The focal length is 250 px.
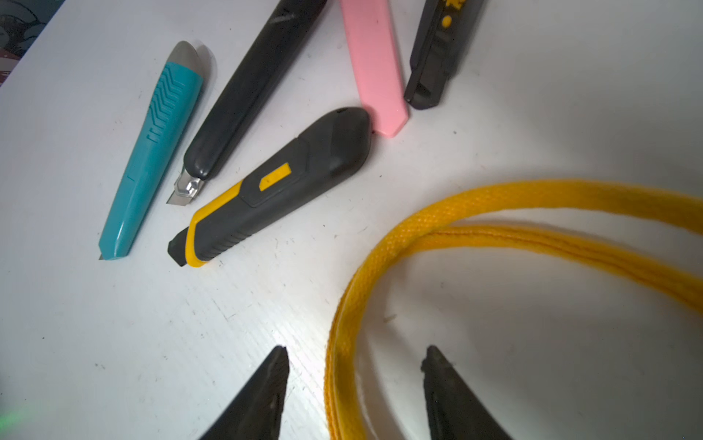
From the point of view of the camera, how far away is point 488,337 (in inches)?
4.69

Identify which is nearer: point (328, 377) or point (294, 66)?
point (328, 377)

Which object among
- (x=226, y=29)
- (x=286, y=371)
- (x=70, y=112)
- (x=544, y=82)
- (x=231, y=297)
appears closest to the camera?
(x=286, y=371)

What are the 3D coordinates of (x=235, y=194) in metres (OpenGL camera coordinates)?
(-0.066, 0.012, -0.139)

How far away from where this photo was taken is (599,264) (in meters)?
0.113

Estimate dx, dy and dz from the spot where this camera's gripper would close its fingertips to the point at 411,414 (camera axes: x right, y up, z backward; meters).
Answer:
(0.029, -0.041, -0.027)

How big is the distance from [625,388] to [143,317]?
0.267m

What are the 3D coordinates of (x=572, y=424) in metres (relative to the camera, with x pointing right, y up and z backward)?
(0.096, -0.084, -0.107)

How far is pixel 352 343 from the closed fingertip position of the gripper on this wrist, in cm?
2.3

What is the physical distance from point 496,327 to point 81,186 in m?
0.314

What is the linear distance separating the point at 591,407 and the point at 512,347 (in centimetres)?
3.5

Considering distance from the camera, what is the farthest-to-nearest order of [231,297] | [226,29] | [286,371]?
[226,29]
[231,297]
[286,371]

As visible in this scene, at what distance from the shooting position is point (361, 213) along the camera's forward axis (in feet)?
0.463

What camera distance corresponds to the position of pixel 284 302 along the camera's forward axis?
14.5cm

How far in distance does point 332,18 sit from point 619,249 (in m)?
0.201

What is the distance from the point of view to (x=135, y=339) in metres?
0.167

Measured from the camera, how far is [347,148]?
124mm

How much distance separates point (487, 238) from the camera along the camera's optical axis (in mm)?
120

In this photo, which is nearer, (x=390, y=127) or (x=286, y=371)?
(x=286, y=371)

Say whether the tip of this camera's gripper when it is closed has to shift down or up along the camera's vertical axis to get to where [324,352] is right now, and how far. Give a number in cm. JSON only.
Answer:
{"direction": "down", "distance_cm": 1.9}

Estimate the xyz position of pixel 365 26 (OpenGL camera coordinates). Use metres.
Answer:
(0.008, 0.107, -0.148)

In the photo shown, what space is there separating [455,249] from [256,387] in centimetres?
10.4

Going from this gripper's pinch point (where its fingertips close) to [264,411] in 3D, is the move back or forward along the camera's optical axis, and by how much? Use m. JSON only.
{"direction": "back", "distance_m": 0.018}

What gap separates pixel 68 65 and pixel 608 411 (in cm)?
45.1

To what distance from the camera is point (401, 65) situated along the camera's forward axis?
5.83 inches

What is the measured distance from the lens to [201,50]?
0.193 metres

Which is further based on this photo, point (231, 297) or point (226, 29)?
point (226, 29)
